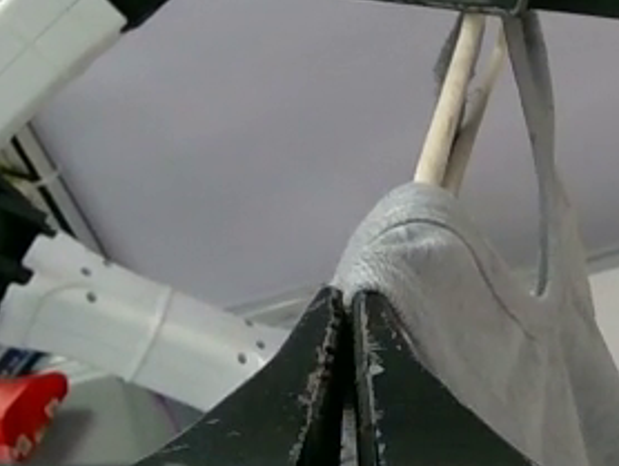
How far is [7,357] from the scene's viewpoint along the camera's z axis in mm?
952

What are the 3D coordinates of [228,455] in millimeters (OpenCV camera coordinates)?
(-7, 20, 81)

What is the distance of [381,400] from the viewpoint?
0.096 m

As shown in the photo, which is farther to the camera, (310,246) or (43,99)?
(310,246)

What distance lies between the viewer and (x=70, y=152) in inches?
33.44

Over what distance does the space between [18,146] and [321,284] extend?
32.8 cm

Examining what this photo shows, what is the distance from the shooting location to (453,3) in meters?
0.279

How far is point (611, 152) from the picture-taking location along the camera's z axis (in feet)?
2.684

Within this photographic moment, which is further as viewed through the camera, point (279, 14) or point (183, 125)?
point (183, 125)

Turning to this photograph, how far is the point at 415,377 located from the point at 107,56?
738 millimetres

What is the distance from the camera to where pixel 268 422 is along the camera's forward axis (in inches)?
3.54

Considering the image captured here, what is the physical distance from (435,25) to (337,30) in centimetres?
8.7

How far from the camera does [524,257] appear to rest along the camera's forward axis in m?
0.883

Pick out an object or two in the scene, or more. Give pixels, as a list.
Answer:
- wooden bar (448, 119)

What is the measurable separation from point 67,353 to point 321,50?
1.202 ft

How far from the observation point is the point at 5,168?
0.838 metres

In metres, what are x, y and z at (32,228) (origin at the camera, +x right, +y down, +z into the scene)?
(-0.172, -0.004, 0.556)

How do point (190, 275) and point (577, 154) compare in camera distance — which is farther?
point (190, 275)
